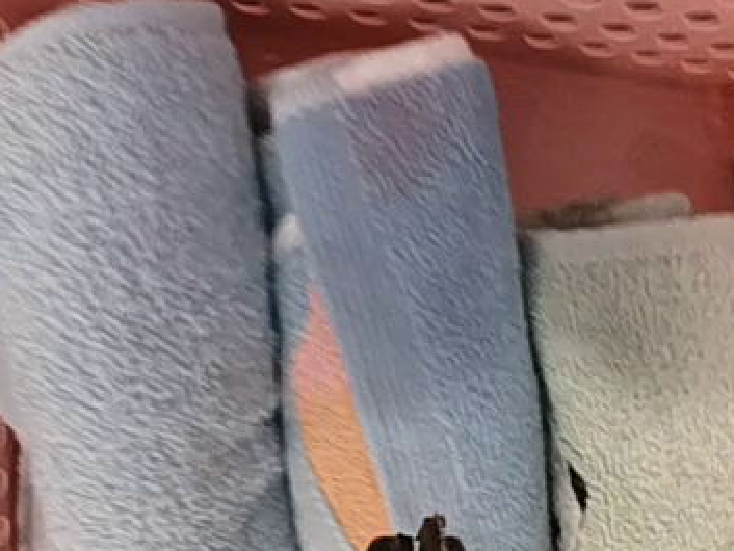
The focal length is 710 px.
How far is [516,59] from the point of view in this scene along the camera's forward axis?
0.18m

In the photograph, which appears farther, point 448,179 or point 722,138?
point 722,138

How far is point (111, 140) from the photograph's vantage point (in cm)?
12.0

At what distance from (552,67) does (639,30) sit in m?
0.04

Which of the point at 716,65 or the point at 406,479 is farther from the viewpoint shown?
the point at 716,65

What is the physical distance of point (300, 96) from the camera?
0.13 metres

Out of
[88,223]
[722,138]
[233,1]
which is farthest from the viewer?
[722,138]

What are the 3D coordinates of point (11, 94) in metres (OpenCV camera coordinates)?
(-0.066, -0.032, 0.116)

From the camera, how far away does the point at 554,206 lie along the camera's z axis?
0.606 feet

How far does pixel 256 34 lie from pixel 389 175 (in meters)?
0.07

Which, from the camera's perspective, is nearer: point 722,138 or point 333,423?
point 333,423

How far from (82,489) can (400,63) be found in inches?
4.18

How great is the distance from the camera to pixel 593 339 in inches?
5.25

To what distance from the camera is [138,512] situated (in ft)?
0.43

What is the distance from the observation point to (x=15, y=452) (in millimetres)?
179

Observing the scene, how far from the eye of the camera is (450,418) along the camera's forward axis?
5.15 inches

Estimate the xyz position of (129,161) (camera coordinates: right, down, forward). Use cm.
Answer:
(-4.3, -2.0, 12.1)

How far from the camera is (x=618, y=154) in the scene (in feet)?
0.62

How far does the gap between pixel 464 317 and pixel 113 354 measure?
0.07 m

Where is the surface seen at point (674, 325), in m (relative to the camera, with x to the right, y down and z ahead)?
(0.061, 0.011, 0.131)

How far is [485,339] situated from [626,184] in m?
0.09

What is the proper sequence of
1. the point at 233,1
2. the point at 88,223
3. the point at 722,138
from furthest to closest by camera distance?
1. the point at 722,138
2. the point at 233,1
3. the point at 88,223
